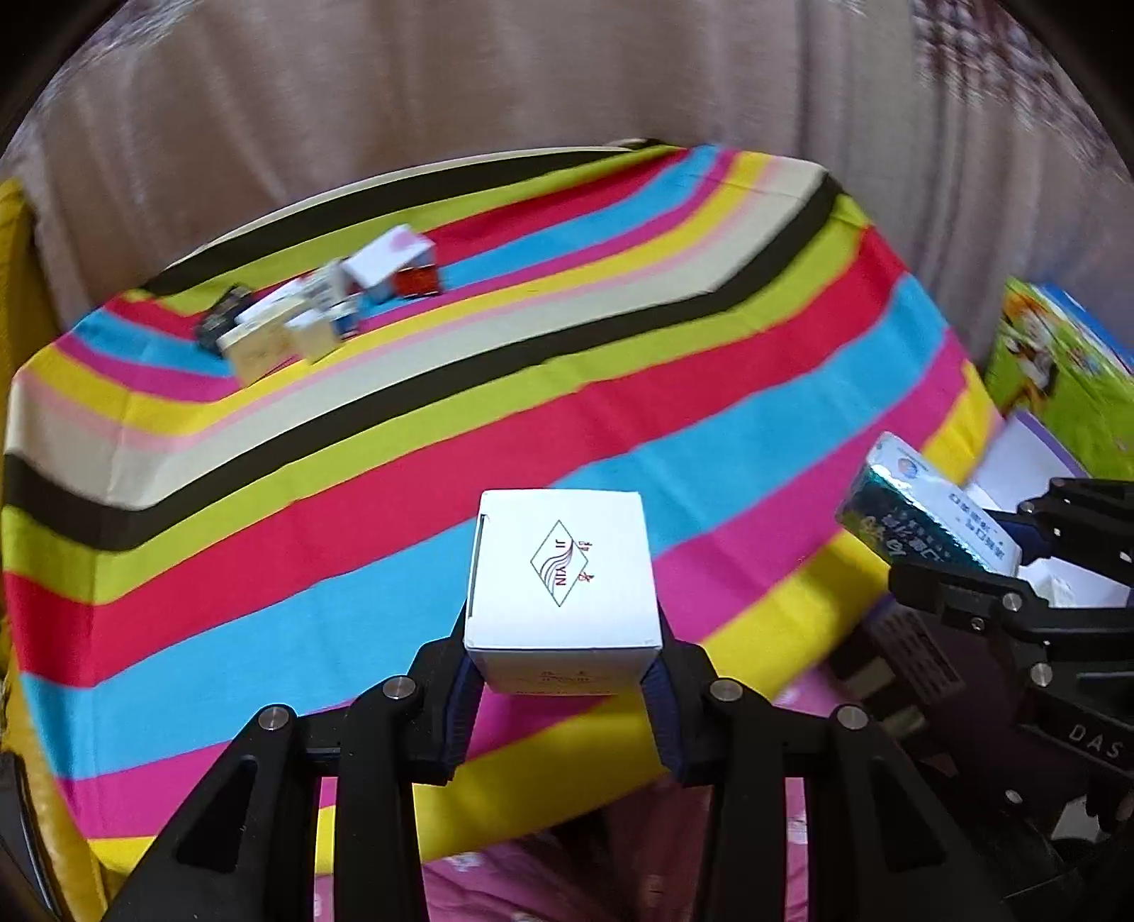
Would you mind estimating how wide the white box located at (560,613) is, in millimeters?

45 millimeters.

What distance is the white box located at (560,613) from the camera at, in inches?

3.8 inches.

